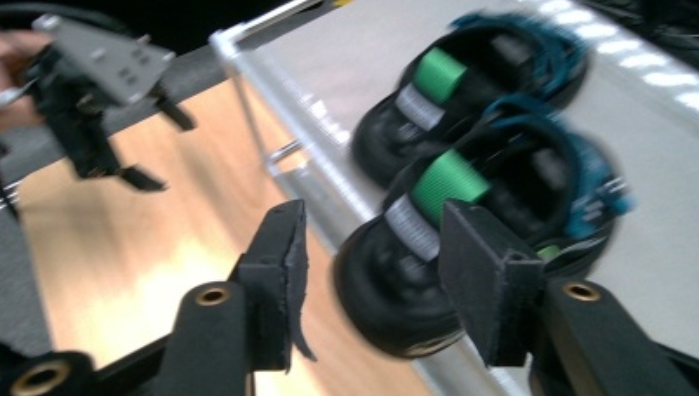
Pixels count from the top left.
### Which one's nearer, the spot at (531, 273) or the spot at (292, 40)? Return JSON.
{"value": "spot at (531, 273)"}

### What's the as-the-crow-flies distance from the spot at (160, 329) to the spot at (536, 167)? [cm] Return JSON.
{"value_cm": 38.8}

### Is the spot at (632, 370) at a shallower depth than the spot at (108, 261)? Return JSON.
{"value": true}

